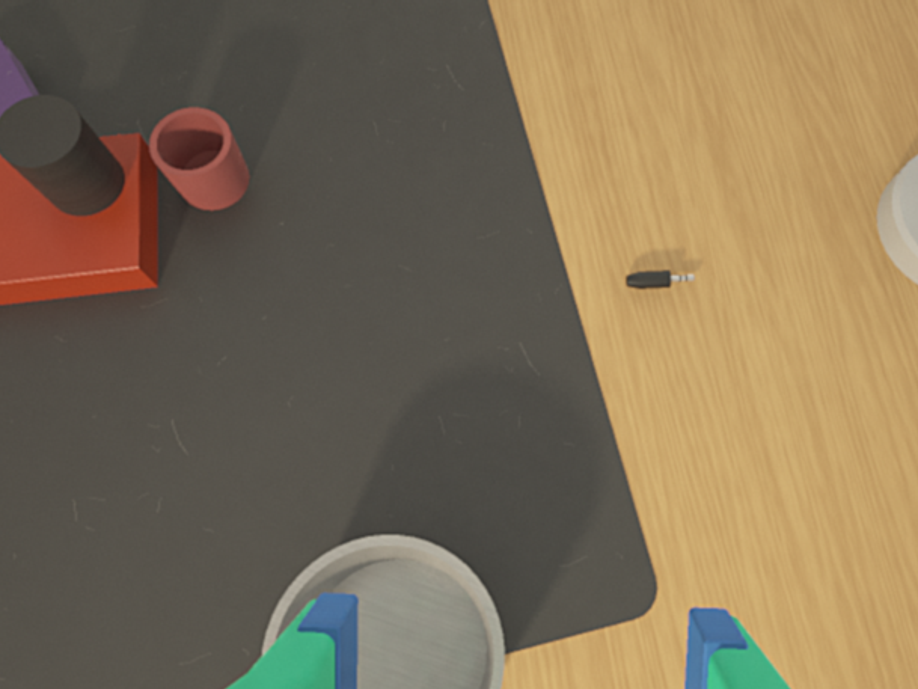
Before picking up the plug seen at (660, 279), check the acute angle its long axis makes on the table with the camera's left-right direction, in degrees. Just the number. 2
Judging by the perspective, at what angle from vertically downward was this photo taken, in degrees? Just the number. 19
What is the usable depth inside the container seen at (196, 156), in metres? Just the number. 0.033
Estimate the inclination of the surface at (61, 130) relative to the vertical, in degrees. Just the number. 90
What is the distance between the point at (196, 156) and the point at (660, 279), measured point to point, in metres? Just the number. 0.273
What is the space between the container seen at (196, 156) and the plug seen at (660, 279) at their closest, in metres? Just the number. 0.222
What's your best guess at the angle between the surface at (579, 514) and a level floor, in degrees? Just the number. 0
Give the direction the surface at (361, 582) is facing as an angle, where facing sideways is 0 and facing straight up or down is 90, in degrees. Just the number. 90
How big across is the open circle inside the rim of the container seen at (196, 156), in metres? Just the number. 0.035
